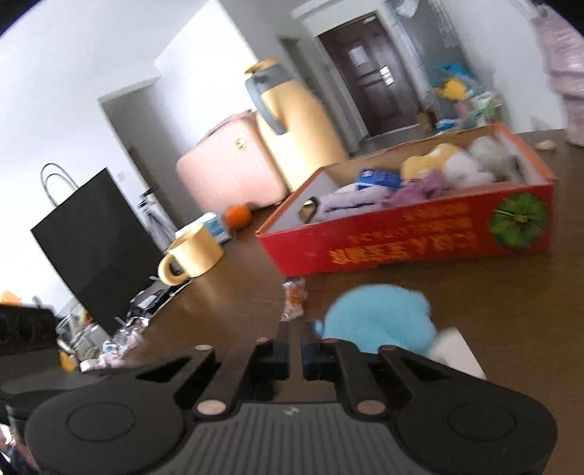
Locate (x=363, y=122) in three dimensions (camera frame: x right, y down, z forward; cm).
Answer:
(123.0, -247.5, 419.5)

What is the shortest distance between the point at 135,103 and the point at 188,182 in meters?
3.91

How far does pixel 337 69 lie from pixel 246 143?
4.47 meters

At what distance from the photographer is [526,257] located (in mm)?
178

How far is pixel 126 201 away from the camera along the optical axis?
1.819 ft

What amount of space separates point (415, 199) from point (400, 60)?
454.1cm

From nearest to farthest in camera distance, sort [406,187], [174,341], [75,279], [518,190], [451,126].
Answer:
[518,190], [406,187], [174,341], [75,279], [451,126]

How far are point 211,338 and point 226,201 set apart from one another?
456mm

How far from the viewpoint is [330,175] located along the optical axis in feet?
1.54

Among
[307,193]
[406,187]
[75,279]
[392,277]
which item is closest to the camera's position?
[392,277]

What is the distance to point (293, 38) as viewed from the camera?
2.88 m

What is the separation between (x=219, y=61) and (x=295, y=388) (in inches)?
127.63

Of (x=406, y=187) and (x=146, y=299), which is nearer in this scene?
(x=406, y=187)

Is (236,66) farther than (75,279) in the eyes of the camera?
Yes

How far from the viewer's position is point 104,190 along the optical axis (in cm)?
51.2

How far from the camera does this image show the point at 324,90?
3396mm

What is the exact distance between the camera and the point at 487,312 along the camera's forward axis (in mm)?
169

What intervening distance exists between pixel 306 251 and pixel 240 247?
26.7 centimetres

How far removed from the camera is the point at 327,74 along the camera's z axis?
11.754 ft

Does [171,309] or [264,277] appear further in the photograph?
[171,309]

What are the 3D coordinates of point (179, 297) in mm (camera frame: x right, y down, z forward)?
(-220, 65, 489)

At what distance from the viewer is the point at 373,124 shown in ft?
13.52

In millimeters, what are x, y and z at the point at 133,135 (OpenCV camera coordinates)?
(-2641, -2132, 3561)
